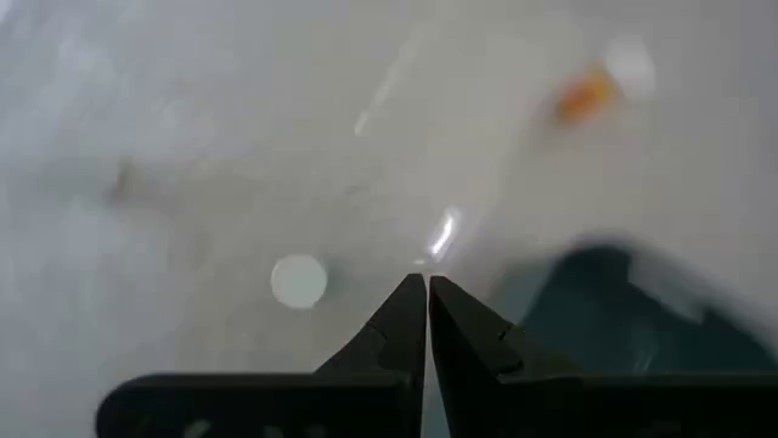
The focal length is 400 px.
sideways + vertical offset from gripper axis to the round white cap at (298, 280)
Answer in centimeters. You'd move 5.9 cm left and 4.3 cm down.
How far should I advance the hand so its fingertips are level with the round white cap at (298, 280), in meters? Roughly 0.086 m.
